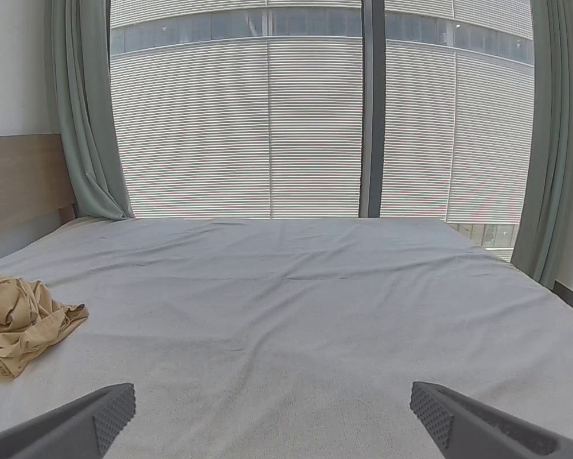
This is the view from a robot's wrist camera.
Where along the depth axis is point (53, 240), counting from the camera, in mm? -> approximately 1073 millimeters
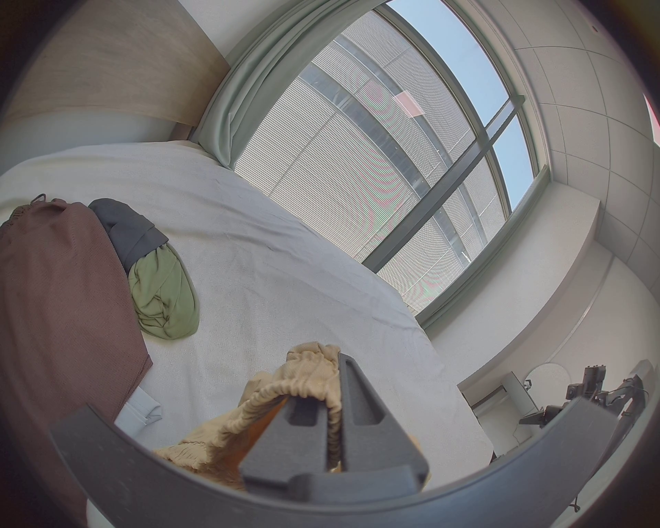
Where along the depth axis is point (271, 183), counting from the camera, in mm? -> approximately 1064 millimeters
